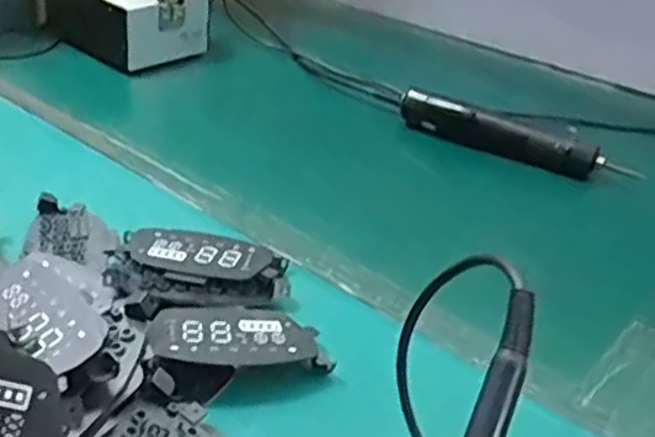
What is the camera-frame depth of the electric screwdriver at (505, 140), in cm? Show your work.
Edge pixels: (400, 100), (643, 177)
Actual span across the view ≈ 25.4 cm
Span in pixels = √((643 − 400)² + (177 − 100)²) = 255 px
Focal length ≈ 740 px
Distance = focal length × actual span / span in pixels = 740 × 25.4 / 255 = 73.7 cm
